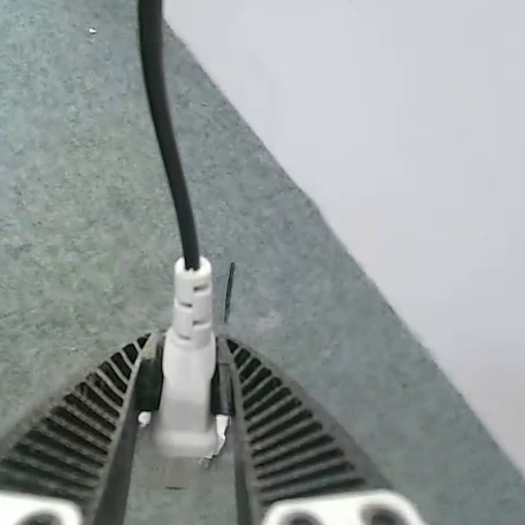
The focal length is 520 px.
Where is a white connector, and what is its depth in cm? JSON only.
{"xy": [184, 430], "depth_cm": 12.1}
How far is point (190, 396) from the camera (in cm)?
11.9
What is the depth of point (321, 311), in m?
0.479
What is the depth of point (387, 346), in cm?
48.3
